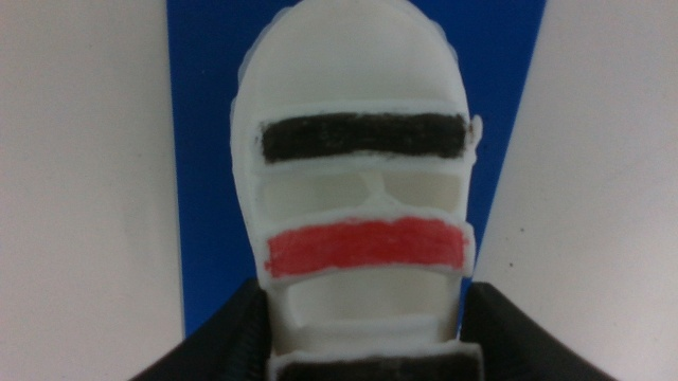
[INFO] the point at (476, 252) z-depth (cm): 17.4
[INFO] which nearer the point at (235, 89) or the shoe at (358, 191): shoe at (358, 191)
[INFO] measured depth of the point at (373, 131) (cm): 10.6
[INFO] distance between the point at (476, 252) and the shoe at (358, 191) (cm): 8.4
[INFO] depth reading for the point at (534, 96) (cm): 14.9
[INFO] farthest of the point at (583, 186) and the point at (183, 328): point at (183, 328)
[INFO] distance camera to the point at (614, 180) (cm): 16.0
